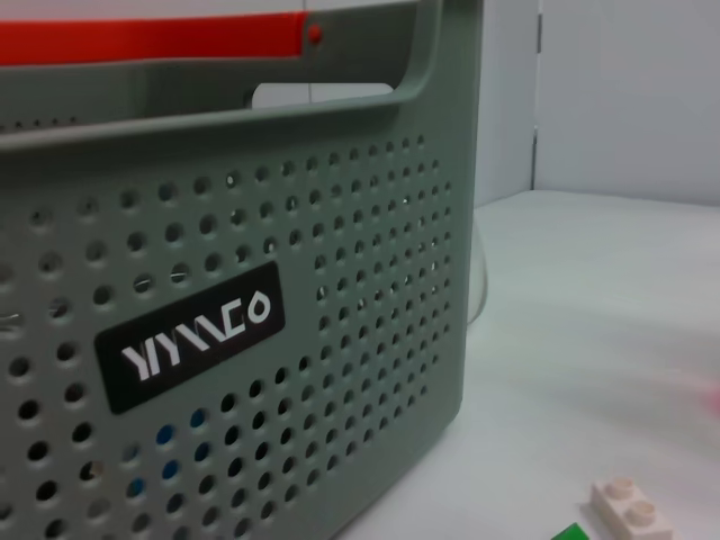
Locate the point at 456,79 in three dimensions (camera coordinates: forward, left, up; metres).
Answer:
(0.260, -0.039, 0.074)

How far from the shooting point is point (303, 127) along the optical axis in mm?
193

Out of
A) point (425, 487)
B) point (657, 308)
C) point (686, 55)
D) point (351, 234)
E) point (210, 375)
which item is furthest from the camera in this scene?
point (686, 55)

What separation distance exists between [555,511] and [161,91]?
32.2cm

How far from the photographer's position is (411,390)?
0.891ft

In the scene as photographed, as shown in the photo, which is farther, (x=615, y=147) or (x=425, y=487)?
(x=615, y=147)

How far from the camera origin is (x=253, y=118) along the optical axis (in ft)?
0.563

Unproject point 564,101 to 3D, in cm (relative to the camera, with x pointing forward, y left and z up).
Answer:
(82.1, -25.1, 20.5)

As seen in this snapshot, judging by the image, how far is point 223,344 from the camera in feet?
0.608

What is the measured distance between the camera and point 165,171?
163 mm

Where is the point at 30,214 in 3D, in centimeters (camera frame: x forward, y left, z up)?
(14.1, 6.6, 1.2)

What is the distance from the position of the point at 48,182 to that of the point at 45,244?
0.013 metres

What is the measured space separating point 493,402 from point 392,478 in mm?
99

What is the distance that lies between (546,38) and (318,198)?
2.294ft

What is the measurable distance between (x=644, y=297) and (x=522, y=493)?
0.859 feet

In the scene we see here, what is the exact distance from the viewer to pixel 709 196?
0.755m

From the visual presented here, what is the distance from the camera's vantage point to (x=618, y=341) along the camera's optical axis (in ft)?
1.377

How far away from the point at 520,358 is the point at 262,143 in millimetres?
264

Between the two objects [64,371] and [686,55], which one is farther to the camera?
[686,55]

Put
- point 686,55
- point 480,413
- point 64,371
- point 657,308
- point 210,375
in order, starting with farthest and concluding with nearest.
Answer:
1. point 686,55
2. point 657,308
3. point 480,413
4. point 210,375
5. point 64,371

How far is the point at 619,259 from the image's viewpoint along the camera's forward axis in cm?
57.8

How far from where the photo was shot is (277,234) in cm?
19.5

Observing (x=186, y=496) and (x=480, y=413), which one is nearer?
(x=186, y=496)
